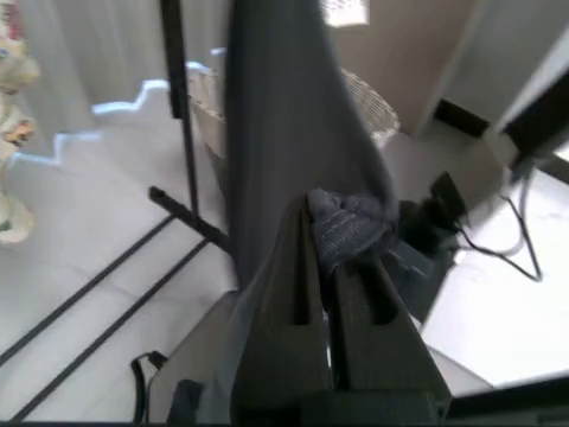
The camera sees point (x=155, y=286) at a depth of 1.06 m.
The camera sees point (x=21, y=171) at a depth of 1.23 m.
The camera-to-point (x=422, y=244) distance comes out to 0.66 m.
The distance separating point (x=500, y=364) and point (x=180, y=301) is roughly 0.90 m.
